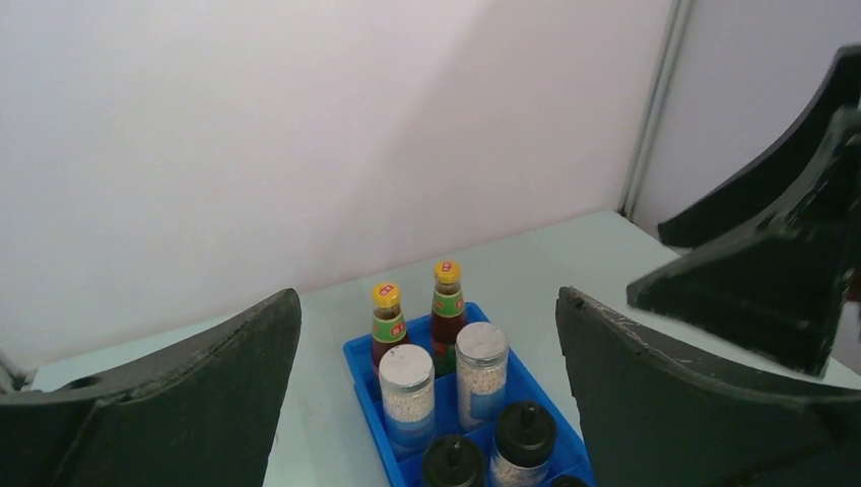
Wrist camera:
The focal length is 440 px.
The approach-axis offset between the TCP and the blue tray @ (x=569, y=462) is 3.7 cm.
For the fingers to line up with the blue tray, the hand should shift 15.2 cm right.
The tiny dark black-capped jar @ (x=524, y=440) lies to the gripper's right.
The picture puts the tiny dark black-capped jar @ (x=524, y=440) at a depth of 43.4 cm.
